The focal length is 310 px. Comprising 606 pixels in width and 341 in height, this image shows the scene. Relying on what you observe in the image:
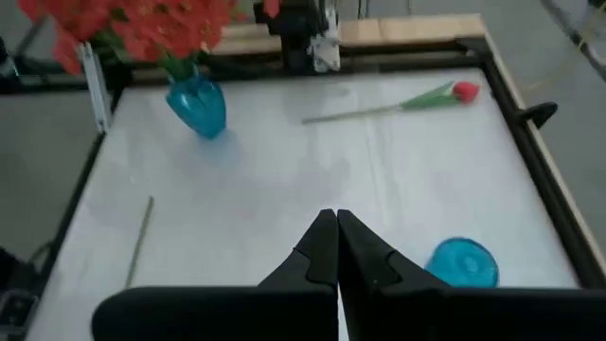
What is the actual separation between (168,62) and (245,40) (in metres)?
0.308

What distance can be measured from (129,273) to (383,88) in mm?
531

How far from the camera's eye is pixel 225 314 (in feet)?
0.113

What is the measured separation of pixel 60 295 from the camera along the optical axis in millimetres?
423

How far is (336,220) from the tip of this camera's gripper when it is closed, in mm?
16

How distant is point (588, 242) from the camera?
40.6 cm

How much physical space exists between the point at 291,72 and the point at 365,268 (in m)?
0.589

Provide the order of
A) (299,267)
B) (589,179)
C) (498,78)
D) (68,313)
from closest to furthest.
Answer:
1. (299,267)
2. (68,313)
3. (498,78)
4. (589,179)

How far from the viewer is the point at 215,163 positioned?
1.723 ft

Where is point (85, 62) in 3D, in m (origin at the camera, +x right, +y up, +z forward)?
(-0.403, 0.200, 0.551)

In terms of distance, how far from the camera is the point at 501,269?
0.408 metres

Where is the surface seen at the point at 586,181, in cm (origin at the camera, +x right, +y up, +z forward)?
(130.4, -3.9, 141.0)

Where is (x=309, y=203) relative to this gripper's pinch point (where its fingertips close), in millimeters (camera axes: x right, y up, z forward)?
(-7, -28, 367)

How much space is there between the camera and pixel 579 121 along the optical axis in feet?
5.224

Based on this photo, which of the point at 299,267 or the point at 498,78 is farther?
the point at 498,78

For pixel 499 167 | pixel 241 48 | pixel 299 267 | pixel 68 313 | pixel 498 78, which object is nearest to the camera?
pixel 299 267

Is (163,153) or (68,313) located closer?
(68,313)

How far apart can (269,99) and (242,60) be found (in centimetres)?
11.5

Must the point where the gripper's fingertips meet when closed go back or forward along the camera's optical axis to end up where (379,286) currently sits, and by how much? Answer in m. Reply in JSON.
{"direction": "back", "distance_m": 0.050}

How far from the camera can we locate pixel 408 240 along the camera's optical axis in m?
0.437

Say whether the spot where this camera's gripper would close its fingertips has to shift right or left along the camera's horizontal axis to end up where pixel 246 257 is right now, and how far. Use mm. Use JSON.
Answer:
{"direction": "left", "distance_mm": 97}

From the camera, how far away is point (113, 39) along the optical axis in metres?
0.351

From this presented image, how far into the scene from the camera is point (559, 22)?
2.040 metres

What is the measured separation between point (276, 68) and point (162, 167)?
28.9cm

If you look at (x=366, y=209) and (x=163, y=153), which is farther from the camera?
(x=163, y=153)

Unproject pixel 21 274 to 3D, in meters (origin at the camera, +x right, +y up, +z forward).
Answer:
(-0.385, -0.137, 0.408)

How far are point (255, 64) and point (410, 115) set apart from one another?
12.79 inches
